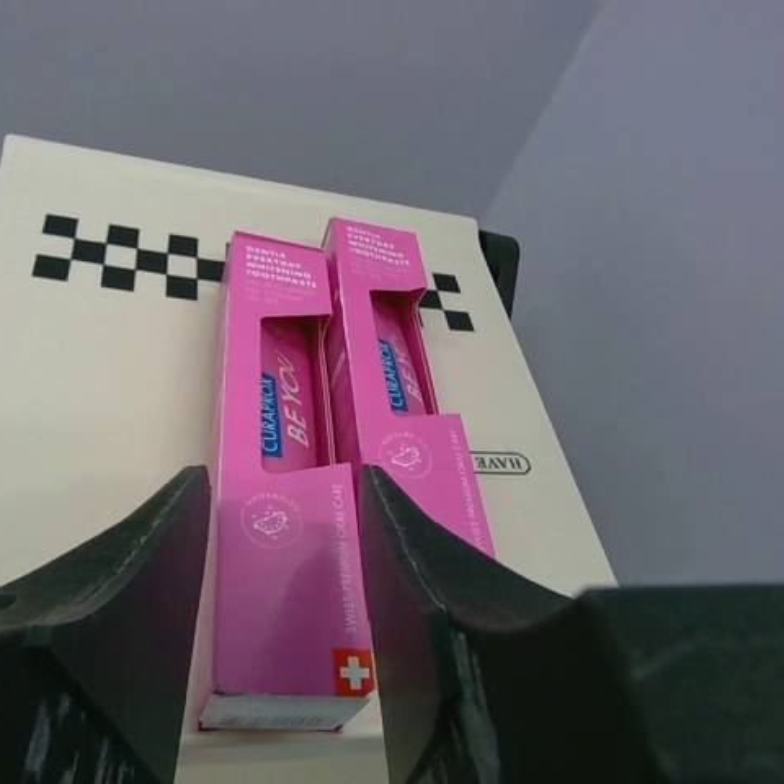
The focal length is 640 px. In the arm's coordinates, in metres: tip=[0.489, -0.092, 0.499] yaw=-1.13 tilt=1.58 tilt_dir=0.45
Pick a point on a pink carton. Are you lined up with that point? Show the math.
Pink carton: pixel (291, 628)
Spot straight below the gripper: (266, 515)
Offset right in the image ≈ 0.008 m
Offset up in the image ≈ -0.028 m
Image right, in the arm's axes = (cos(yaw), sin(yaw)) = (cos(-1.13), sin(-1.13)) = (0.427, -0.904)
Image up, in the arm's axes = (-sin(yaw), cos(yaw)) = (0.904, 0.427)
Move = offset right · image right + offset up · image up = 0.008 · (0.427, -0.904) + (-0.028) · (0.904, 0.427) = (-0.022, -0.019) m
New position = tip + move = (0.489, -0.092) + (-0.022, -0.019) = (0.467, -0.111) m
Length of the move = √((-0.022)² + (-0.019)²) = 0.029 m
Lined up (within 0.02 m)? 0.029 ≥ 0.02, so no
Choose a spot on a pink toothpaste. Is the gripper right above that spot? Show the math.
Pink toothpaste: pixel (288, 396)
Spot straight below the gripper: (266, 515)
Offset right in the image ≈ 0.007 m
Offset up in the image ≈ 0.046 m
Image right, in the arm's axes = (cos(yaw), sin(yaw)) = (cos(-1.13), sin(-1.13)) = (0.427, -0.904)
Image up, in the arm's axes = (-sin(yaw), cos(yaw)) = (0.904, 0.427)
Move = offset right · image right + offset up · image up = 0.007 · (0.427, -0.904) + 0.046 · (0.904, 0.427) = (0.045, 0.013) m
New position = tip + move = (0.489, -0.092) + (0.045, 0.013) = (0.534, -0.079) m
Length of the move = √(0.045² + 0.013²) = 0.047 m
Lined up (within 0.02 m)? 0.047 ≥ 0.02, so no
